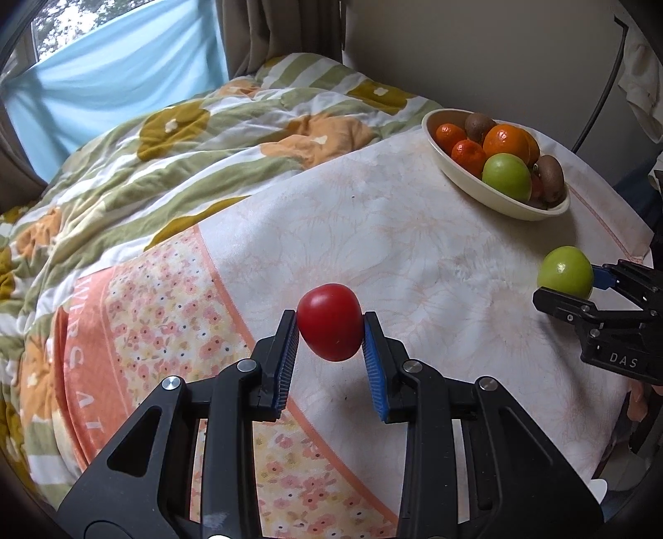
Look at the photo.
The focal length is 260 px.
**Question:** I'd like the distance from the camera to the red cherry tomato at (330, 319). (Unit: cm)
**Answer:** 10.5 centimeters

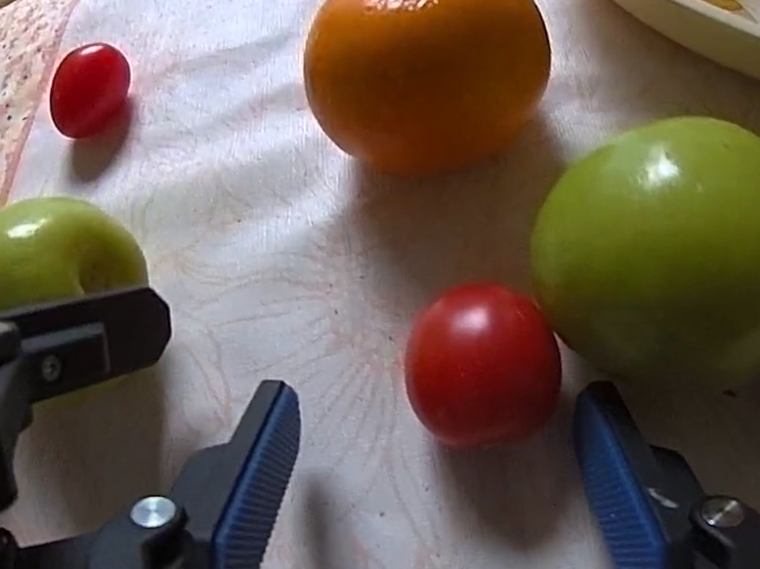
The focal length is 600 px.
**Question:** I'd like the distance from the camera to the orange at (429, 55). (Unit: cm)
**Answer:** 12.2 centimeters

